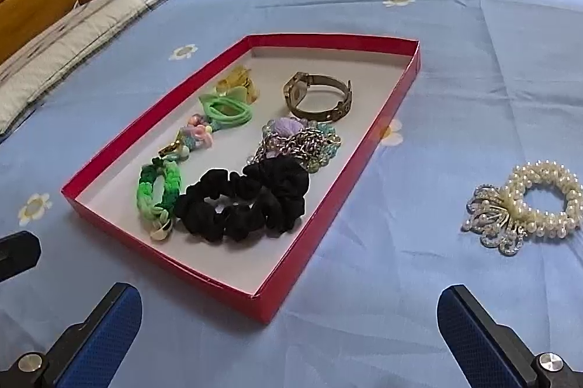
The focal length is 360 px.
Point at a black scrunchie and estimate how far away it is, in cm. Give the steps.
Location: (274, 186)
Edges: (174, 216), (307, 188)
Size in pixels = √((307 - 174)² + (216 - 188)²) = 136 px
Physical size ≈ 8.8 cm
Distance from the camera = focal length · physical size / size in pixels = 360 · 8.8 / 136 = 23.3 cm
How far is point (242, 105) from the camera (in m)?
0.32
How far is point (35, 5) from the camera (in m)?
0.78
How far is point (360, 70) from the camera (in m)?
0.34
